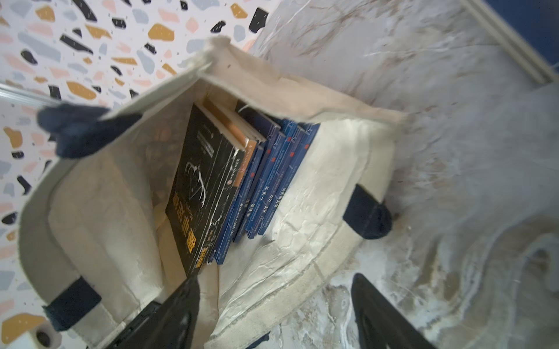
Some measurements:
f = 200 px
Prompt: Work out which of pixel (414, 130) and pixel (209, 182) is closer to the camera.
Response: pixel (414, 130)

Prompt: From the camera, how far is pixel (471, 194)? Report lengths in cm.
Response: 14.5 cm

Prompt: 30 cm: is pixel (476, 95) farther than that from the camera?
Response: no

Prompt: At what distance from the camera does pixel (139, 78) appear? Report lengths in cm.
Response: 57.2 cm

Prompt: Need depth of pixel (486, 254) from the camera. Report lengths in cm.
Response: 13.4 cm

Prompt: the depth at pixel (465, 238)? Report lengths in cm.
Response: 14.3 cm

